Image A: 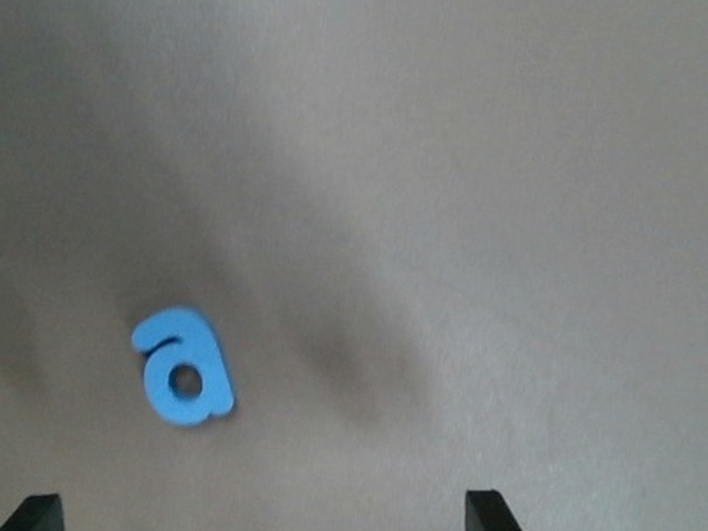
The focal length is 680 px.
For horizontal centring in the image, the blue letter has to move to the right.
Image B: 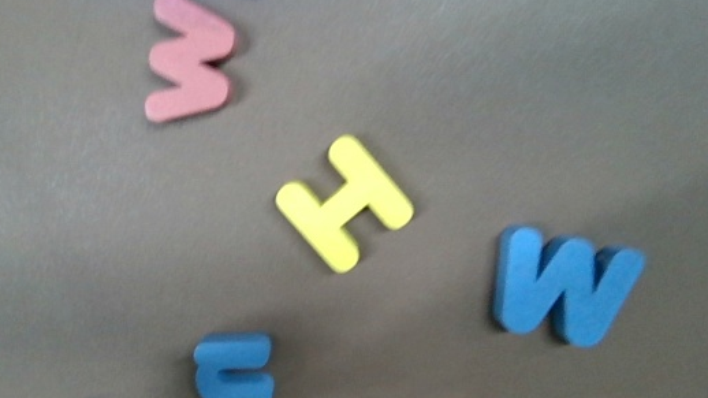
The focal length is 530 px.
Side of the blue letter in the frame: right.
